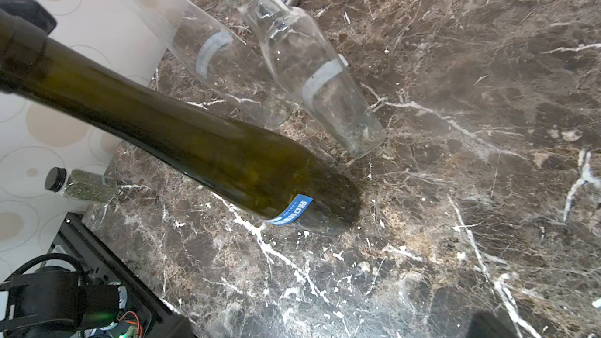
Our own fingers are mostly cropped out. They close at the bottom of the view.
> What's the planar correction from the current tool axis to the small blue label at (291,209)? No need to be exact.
left: 3 cm; down: 6 cm
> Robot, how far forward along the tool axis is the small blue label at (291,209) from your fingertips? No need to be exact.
15 cm
